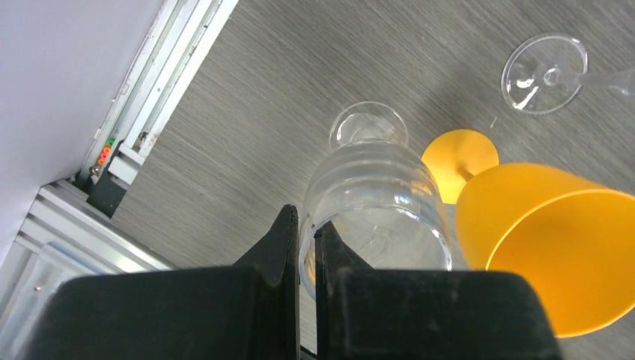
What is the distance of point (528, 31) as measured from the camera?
267 mm

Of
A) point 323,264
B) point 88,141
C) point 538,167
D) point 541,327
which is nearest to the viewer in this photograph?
point 541,327

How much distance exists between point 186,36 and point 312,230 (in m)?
0.27

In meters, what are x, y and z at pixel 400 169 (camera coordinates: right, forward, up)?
(0.036, 0.140, 0.005)

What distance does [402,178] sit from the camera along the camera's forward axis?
0.14 metres

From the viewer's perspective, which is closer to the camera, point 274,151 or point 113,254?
point 274,151

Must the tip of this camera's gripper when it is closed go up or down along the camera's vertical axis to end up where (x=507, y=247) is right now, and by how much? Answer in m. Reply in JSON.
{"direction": "down", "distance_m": 0.029}

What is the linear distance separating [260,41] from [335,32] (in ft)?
0.22

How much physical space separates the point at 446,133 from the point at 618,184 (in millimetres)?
174

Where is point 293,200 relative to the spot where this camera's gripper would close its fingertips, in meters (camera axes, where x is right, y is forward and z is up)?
(-0.022, 0.186, -0.002)

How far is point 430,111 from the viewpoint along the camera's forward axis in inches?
11.61

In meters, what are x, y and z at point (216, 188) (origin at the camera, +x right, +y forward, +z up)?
(-0.105, 0.336, -0.008)

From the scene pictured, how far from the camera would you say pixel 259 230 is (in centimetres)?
35.0

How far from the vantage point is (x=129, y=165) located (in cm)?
35.5

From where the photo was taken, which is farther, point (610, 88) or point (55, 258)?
point (55, 258)

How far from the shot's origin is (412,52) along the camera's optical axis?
27.9 cm

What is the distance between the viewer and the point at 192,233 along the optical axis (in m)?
0.36

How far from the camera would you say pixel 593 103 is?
0.927 ft

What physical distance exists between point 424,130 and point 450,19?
0.10 m

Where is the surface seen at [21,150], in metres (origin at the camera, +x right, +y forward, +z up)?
(-0.262, 0.283, 0.027)

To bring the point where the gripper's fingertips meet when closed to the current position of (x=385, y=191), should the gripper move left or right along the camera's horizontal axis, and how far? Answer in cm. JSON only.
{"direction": "right", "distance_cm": 3.0}

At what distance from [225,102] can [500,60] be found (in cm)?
24.8

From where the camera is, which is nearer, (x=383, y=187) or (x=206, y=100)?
(x=383, y=187)

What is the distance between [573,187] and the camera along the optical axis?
14.6 centimetres

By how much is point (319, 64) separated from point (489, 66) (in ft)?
0.48

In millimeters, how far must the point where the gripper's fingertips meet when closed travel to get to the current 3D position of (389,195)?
40

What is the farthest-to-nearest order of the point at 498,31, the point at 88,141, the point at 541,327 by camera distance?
the point at 88,141, the point at 498,31, the point at 541,327
